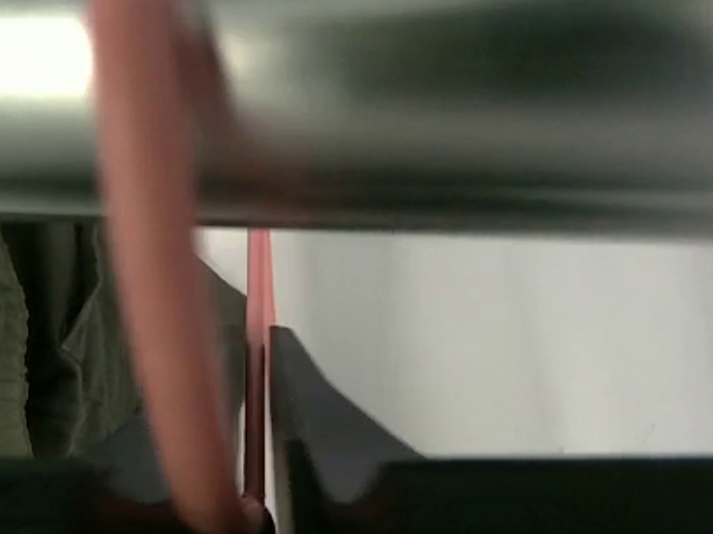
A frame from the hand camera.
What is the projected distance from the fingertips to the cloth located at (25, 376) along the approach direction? Roughly 64 mm
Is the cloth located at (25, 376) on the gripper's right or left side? Left
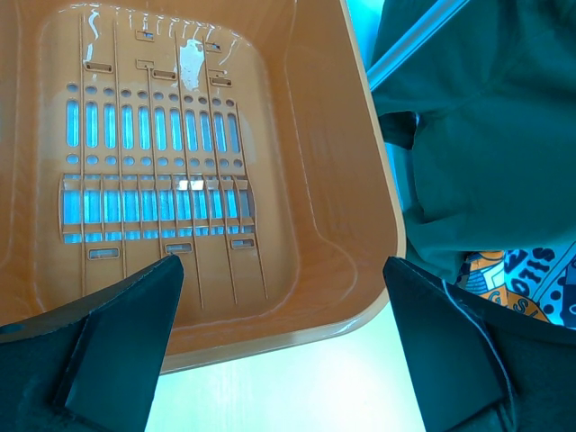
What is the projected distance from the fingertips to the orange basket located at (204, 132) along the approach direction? Roughly 241 mm
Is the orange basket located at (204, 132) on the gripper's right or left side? Left
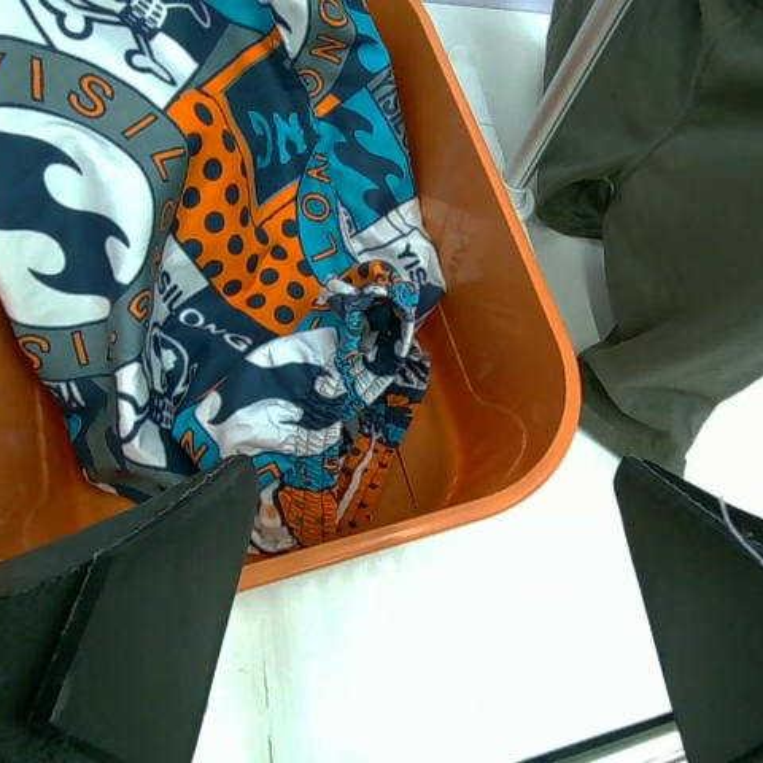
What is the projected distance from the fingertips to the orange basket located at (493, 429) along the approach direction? Roughly 149 mm
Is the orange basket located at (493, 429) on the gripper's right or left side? Right
